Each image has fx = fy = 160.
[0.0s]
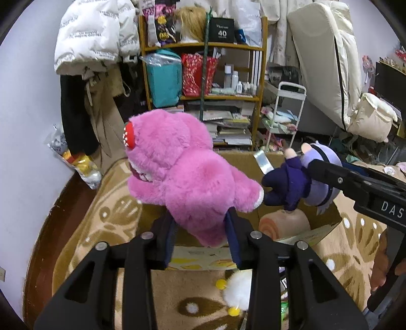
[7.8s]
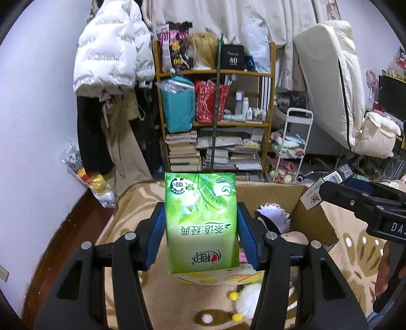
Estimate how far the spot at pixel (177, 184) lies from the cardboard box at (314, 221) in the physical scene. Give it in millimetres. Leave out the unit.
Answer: 262
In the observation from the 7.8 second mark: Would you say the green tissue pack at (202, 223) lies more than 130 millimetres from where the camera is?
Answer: No.
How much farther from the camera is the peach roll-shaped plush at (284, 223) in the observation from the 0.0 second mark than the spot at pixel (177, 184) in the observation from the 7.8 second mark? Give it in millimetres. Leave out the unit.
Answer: 63
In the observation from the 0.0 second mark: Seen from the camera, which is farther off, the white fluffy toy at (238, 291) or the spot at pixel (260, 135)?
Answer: spot at pixel (260, 135)
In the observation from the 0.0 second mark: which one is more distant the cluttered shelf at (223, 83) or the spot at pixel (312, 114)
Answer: spot at pixel (312, 114)
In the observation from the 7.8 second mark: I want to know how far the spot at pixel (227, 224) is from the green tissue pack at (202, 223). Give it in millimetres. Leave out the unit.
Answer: 17
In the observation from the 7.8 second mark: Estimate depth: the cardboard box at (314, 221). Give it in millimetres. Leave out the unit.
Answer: 216
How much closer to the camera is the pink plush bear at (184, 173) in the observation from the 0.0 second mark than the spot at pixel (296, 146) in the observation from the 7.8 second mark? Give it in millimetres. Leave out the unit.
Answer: 748
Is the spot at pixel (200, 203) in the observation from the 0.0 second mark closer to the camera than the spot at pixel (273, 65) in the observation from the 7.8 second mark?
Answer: Yes.
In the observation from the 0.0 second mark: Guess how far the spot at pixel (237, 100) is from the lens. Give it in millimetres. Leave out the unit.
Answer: 921
